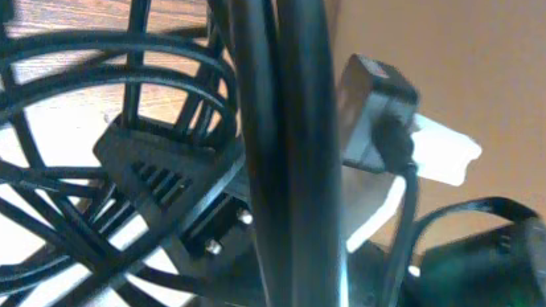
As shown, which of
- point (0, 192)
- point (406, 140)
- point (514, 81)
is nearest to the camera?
point (406, 140)

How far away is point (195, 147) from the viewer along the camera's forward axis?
0.19 metres

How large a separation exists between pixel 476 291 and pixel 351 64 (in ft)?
0.40

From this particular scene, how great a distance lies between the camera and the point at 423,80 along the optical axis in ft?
2.46

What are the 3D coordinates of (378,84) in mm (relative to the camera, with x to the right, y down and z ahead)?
(43, -28, 172)

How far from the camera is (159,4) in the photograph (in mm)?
347

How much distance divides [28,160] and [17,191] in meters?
0.03

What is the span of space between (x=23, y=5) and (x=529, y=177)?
73.2 centimetres

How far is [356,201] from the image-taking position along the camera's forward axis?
18.3 centimetres

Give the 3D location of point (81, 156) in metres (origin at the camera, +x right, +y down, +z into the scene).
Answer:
(-0.127, 0.003, 0.303)

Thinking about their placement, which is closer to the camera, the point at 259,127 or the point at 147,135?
the point at 259,127

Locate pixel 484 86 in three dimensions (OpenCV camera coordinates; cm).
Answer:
(36.2, -11.5, 70.4)

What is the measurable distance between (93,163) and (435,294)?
242 mm

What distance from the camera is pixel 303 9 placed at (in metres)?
0.07

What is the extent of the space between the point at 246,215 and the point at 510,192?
2.212ft

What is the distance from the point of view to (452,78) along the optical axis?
72.7 centimetres

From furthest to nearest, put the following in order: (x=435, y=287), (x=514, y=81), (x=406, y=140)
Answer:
(x=514, y=81)
(x=435, y=287)
(x=406, y=140)

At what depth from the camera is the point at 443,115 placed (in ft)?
2.43

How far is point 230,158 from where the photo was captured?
179mm

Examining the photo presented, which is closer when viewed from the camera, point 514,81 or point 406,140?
point 406,140

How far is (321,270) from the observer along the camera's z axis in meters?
0.07

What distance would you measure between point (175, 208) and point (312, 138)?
0.428ft

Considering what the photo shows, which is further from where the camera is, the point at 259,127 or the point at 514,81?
the point at 514,81
